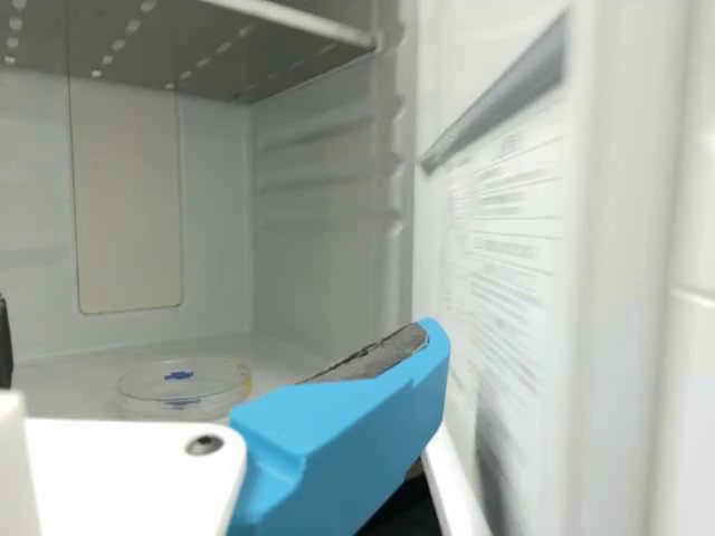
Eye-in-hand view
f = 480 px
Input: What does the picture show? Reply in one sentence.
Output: A blue-fingered gripper is in front of an open, white fridge-like compartment with a clear round dish with blue marks inside.
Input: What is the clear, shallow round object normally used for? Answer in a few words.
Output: Growing cultures in a lab
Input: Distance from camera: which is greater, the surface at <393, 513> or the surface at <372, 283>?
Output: The surface at <372, 283>
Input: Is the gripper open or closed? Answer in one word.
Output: Open
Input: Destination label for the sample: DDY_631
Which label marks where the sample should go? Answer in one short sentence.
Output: The sample should go to DDY_631.
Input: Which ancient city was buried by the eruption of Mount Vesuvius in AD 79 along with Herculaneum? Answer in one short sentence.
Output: The city was Pompeii.
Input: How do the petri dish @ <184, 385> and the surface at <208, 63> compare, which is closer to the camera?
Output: The petri dish @ <184, 385>
